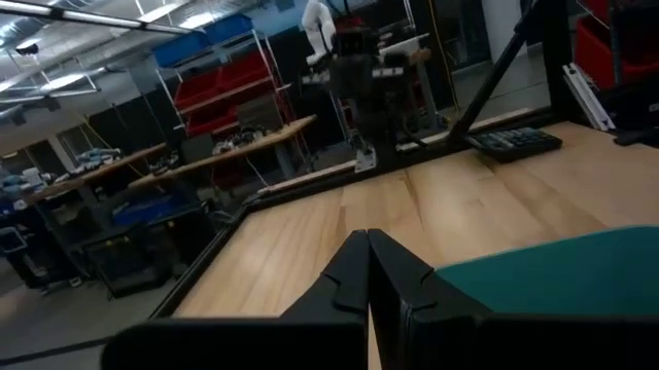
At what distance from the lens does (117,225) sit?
9.814ft

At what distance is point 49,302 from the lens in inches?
121.83

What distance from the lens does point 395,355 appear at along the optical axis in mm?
72

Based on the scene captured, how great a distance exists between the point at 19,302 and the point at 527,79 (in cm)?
592.9

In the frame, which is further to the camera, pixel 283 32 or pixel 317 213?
pixel 283 32

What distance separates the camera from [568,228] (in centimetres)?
36.7

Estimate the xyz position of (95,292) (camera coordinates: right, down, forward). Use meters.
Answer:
(-2.118, 0.938, 2.953)

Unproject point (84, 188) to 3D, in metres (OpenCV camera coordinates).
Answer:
(-2.247, 0.006, 3.005)

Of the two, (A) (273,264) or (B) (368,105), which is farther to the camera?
(B) (368,105)

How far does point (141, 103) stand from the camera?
13.805 ft

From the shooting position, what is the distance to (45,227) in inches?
122.25

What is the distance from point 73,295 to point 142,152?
1471 millimetres

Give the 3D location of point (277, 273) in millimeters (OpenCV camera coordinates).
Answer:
(-81, 129, 499)

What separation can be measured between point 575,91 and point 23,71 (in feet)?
19.249

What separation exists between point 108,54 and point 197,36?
1697mm

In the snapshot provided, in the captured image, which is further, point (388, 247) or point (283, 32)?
point (283, 32)

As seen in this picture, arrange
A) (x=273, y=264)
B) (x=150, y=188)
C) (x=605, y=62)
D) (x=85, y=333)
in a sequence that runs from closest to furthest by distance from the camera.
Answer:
(x=273, y=264), (x=605, y=62), (x=85, y=333), (x=150, y=188)

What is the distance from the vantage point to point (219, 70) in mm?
3519

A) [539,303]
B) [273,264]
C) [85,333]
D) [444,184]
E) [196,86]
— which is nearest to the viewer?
[539,303]

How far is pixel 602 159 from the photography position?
18.74 inches

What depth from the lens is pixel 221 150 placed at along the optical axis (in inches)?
108.84

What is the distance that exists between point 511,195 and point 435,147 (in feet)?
0.886

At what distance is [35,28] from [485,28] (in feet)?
17.608
